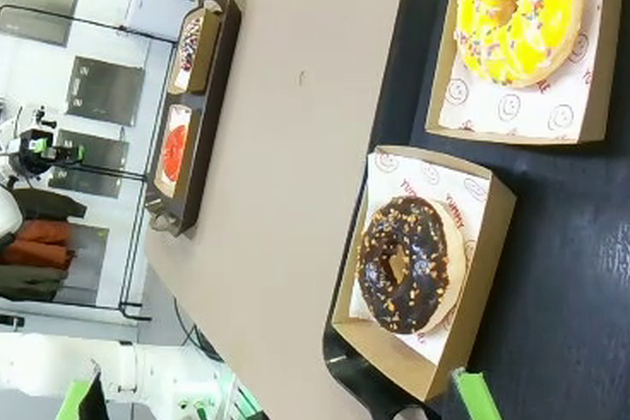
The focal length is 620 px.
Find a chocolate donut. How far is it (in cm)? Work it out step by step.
Pixel: (410, 268)
Opposite edges: (410, 198), (410, 333)
Size in pixels = 333 − 198 = 135 px
Physical size ≈ 8.9 cm
Distance from the camera = focal length × physical size ÷ size in pixels = 620 × 8.9 ÷ 135 = 40.9 cm
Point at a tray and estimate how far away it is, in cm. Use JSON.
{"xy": [600, 251], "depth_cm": 29.6}
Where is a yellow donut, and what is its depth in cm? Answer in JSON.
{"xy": [521, 2], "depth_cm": 31.9}
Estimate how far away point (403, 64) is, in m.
0.465
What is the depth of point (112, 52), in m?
4.376
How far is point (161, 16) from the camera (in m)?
4.461
